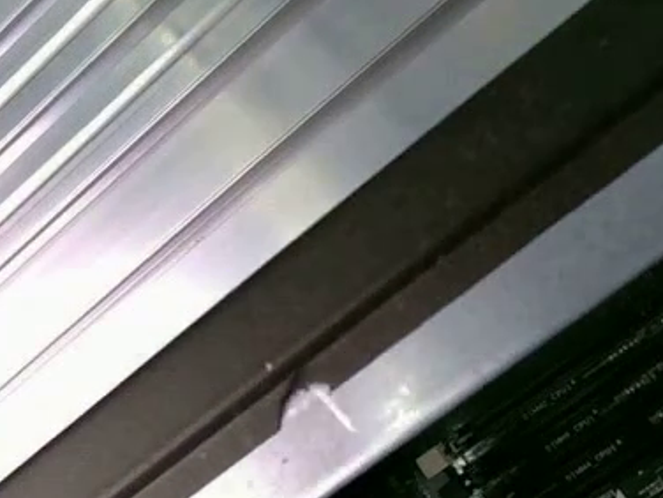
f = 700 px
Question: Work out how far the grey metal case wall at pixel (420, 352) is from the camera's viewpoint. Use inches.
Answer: approx. 2.2 inches

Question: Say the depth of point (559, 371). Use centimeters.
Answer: approx. 18.9 centimeters

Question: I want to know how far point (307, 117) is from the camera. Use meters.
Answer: approx. 0.248 meters

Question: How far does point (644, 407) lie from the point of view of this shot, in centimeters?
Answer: approx. 18.0 centimeters

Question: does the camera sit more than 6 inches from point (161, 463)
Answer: no

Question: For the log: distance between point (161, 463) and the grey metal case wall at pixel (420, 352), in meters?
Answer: approx. 0.025 meters

